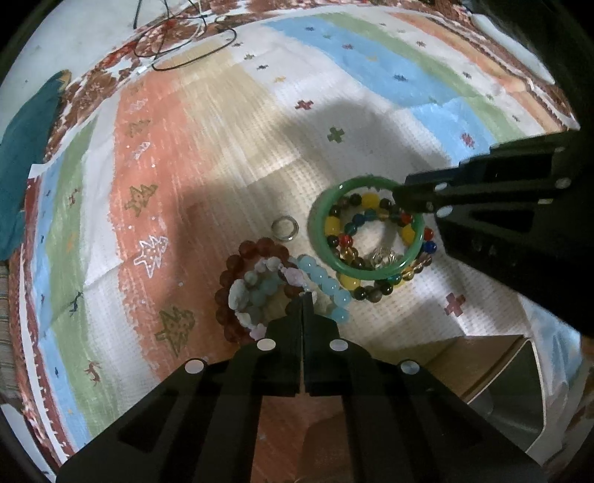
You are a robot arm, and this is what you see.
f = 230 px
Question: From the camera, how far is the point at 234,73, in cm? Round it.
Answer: The point at 234,73 sits about 24cm away.

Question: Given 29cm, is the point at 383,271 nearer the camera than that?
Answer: yep

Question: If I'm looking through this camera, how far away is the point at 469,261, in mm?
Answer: Depth: 65mm.

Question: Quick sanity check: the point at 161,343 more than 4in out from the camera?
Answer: yep

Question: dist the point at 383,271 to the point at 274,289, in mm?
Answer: About 74mm, straight-line.

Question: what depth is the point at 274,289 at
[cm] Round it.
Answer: 15cm.

